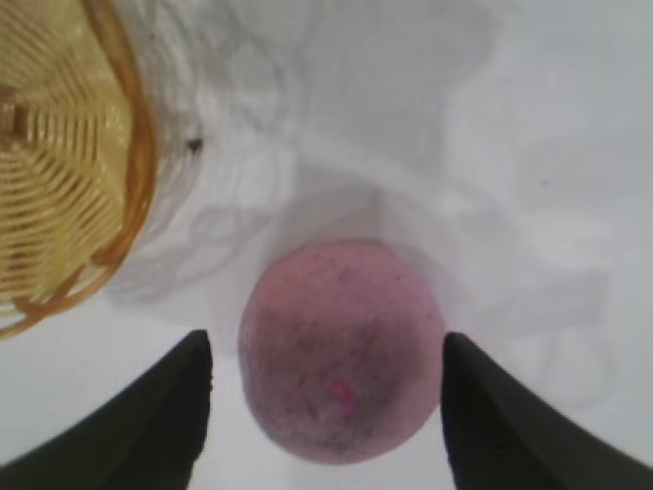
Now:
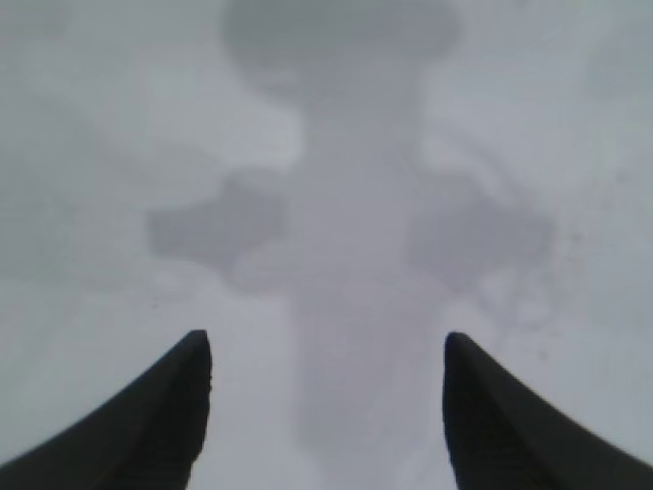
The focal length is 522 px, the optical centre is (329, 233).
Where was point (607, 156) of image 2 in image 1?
out of view
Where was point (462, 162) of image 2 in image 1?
out of view
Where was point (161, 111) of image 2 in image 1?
out of view
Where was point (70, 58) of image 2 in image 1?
out of view
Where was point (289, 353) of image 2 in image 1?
out of view
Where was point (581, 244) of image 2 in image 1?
out of view
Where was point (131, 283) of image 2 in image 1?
[520, 115]
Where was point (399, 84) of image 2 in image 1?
out of view
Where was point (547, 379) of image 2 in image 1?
out of view
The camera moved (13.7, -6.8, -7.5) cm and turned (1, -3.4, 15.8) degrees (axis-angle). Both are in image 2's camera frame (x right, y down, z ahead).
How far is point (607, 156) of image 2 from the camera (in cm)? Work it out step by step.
Same point in image 1: out of view, so can't triangulate
Depth by eye: about 20.8 cm
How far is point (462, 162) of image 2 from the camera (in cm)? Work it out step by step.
Same point in image 1: out of view, so can't triangulate
Depth by eye: about 21.0 cm
